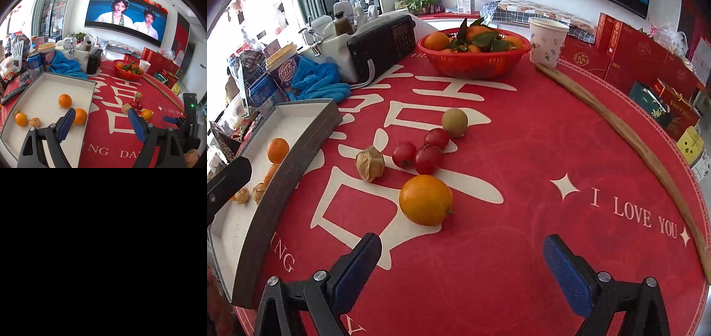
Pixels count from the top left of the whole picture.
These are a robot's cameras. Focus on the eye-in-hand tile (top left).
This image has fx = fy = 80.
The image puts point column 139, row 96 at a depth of 10.1 inches.
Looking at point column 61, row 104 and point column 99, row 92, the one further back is point column 99, row 92.
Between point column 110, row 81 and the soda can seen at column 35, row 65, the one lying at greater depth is point column 110, row 81.
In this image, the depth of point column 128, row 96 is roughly 10.8 inches.
